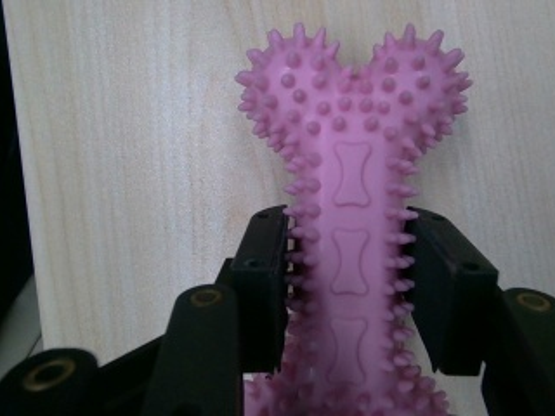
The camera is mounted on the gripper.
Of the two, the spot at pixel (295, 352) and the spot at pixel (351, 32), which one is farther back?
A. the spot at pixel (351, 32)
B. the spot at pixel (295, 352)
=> A. the spot at pixel (351, 32)
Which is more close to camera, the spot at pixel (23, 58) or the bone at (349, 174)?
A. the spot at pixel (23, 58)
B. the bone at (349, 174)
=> B. the bone at (349, 174)
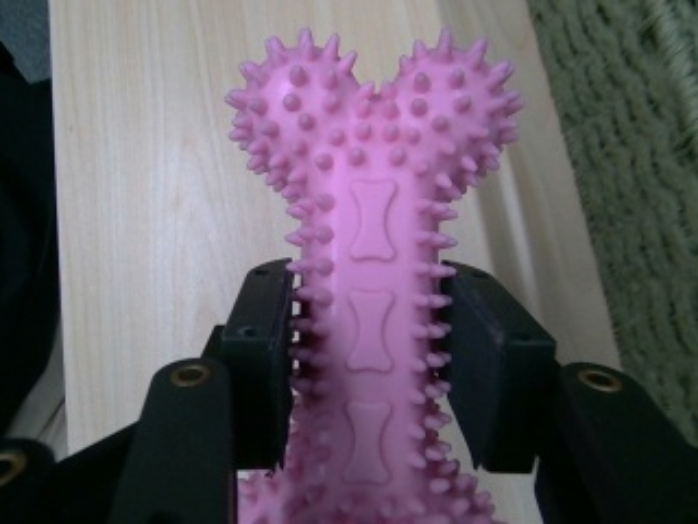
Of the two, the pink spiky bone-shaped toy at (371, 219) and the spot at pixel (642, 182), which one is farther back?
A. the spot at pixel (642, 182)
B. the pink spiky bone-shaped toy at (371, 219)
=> A. the spot at pixel (642, 182)
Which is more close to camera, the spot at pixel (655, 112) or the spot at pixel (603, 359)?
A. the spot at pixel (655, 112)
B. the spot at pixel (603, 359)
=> A. the spot at pixel (655, 112)
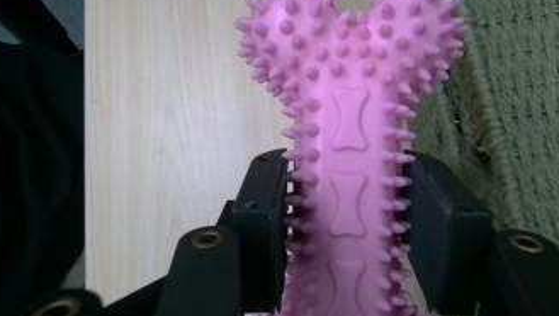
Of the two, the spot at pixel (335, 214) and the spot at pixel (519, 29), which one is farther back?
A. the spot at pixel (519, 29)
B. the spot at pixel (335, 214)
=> A. the spot at pixel (519, 29)
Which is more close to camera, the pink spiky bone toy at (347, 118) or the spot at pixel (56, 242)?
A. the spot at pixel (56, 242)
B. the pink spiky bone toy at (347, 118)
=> B. the pink spiky bone toy at (347, 118)
